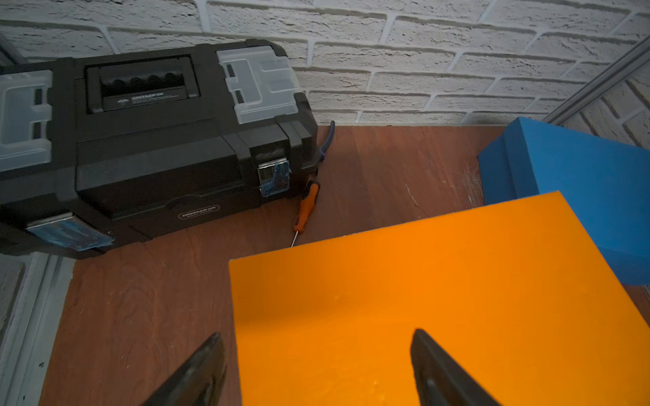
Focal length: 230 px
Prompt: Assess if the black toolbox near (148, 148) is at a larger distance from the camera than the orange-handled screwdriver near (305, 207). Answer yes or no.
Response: no

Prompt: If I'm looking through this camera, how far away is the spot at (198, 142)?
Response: 26.9 centimeters or so.

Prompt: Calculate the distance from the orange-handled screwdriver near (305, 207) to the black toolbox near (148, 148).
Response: I'd say 24.4 centimeters.

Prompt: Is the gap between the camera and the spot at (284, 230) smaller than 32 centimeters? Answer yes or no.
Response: no

